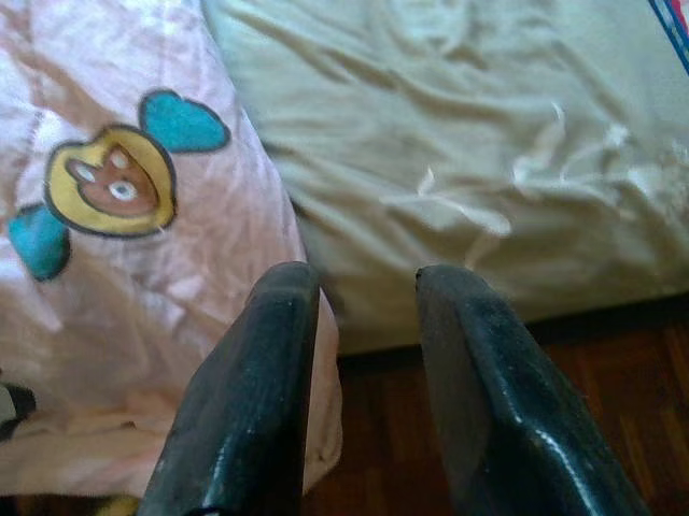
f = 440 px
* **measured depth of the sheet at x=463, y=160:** 0.306 m.
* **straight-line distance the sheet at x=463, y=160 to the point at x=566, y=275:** 0.123 m.
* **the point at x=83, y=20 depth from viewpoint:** 0.291 m.
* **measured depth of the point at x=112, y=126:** 0.278 m.
